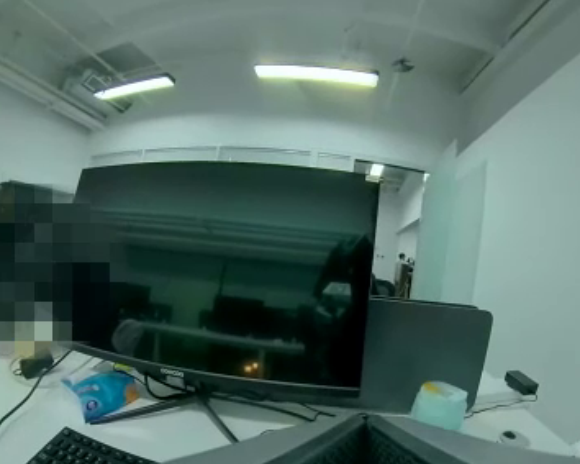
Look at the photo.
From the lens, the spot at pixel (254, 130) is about 366.2 centimeters away.
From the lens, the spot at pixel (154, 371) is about 42.1 centimeters away.
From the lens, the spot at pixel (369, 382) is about 45.0 centimeters away.
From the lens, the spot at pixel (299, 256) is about 41.2 centimeters away.
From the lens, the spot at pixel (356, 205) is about 41.4 centimeters away.
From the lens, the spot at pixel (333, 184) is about 42.9 centimeters away.
